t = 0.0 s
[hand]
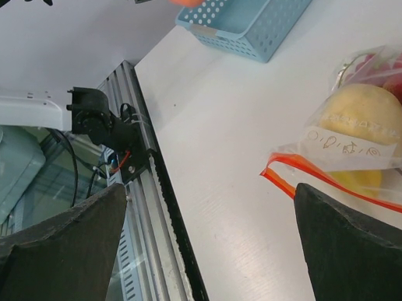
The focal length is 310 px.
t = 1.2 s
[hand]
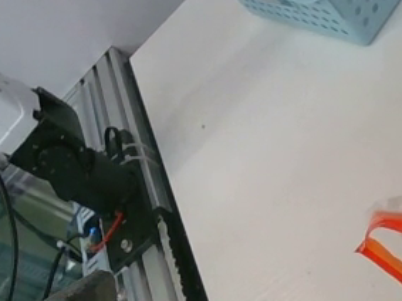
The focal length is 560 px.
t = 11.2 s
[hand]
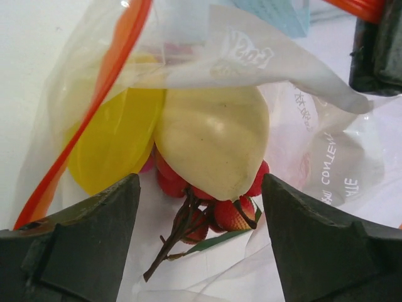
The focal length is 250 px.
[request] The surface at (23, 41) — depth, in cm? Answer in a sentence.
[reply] The surface at (23, 41) is at a depth of 13.8 cm.
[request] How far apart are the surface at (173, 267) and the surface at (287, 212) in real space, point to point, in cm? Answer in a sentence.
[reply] A string stretched from the surface at (173, 267) to the surface at (287, 212) would measure 21.2 cm.
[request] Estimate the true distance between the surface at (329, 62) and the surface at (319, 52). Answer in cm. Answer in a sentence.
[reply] The estimated distance from the surface at (319, 52) to the surface at (329, 62) is 4.2 cm.
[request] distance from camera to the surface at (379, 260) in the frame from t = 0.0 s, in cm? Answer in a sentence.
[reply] The surface at (379, 260) in the frame from t = 0.0 s sits 7.2 cm from the camera.
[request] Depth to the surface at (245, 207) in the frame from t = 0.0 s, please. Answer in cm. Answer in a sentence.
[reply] The depth at the surface at (245, 207) in the frame from t = 0.0 s is 42.4 cm.
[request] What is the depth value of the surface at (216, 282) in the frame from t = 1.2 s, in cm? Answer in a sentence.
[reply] The distance from the camera to the surface at (216, 282) in the frame from t = 1.2 s is 50.3 cm.
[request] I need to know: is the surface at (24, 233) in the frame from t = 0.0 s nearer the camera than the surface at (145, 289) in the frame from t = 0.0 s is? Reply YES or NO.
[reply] YES
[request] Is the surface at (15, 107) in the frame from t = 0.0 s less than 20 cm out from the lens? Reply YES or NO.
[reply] NO
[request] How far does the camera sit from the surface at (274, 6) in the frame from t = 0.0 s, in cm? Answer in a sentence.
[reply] The distance between the lens and the surface at (274, 6) in the frame from t = 0.0 s is 46.4 cm.
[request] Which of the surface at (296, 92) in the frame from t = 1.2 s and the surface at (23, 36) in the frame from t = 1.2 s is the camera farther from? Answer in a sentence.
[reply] Looking at the surface at (296, 92) in the frame from t = 1.2 s and the surface at (23, 36) in the frame from t = 1.2 s, the one further back is the surface at (23, 36) in the frame from t = 1.2 s.
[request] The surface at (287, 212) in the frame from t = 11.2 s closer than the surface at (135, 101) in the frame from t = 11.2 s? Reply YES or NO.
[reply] YES
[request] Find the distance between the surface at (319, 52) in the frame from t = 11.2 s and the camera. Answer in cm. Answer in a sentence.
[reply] The range from the camera to the surface at (319, 52) in the frame from t = 11.2 s is 69.1 cm.
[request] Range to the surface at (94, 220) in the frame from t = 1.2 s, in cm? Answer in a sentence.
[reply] The camera is separated from the surface at (94, 220) in the frame from t = 1.2 s by 69.6 cm.
